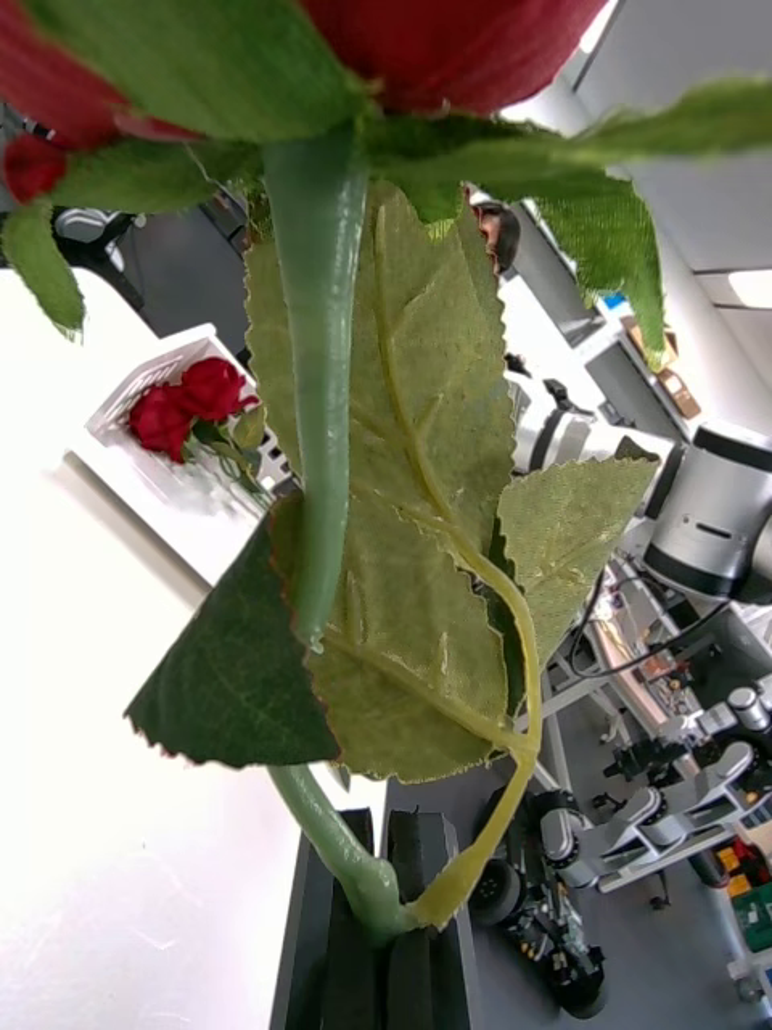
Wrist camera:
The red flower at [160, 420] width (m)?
My estimate is 0.066 m.
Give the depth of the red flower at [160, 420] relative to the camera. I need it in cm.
That's 69.9 cm.
